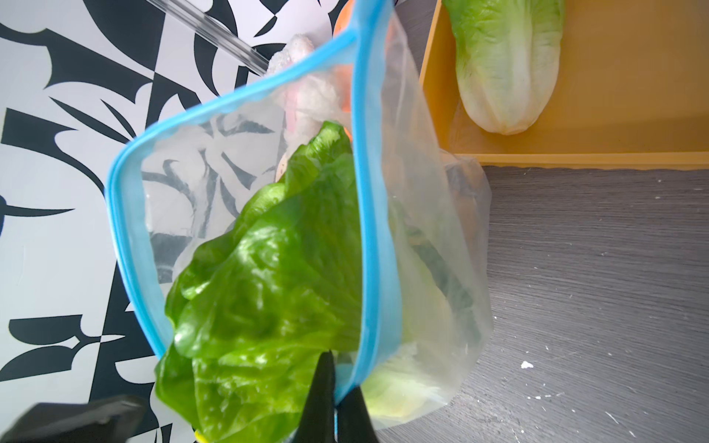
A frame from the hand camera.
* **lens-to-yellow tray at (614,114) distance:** 24 cm
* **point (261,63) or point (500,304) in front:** Point (500,304)
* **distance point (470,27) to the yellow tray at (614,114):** 16 cm
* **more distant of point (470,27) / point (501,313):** Point (501,313)
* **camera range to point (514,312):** 28 cm
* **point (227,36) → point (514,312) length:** 79 cm
